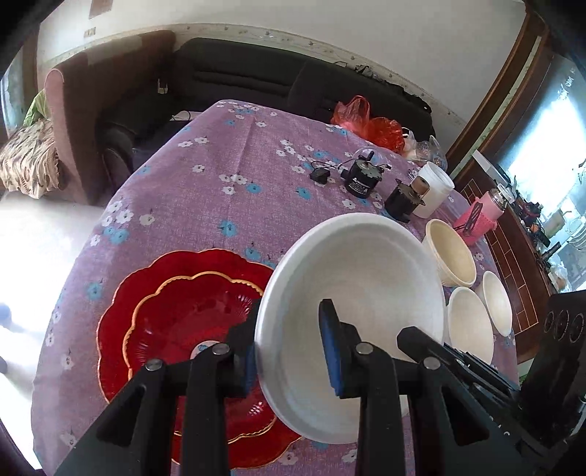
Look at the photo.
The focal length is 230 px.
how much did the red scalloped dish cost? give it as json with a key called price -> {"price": "can't tell from the photo"}
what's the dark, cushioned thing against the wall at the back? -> a sofa
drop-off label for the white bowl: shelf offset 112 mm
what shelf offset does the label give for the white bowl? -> 112 mm
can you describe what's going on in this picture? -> a black gripper is reaching over a table covered with a flowered cloth, with a big white bowl at its fingers. there are red scalloped dishes on the left and more pale bowls and cups on the right. a dark sofa sits behind the table by the wall.
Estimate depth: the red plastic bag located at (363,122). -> 36.7 inches.
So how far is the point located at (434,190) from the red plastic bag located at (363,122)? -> 28.9 inches.
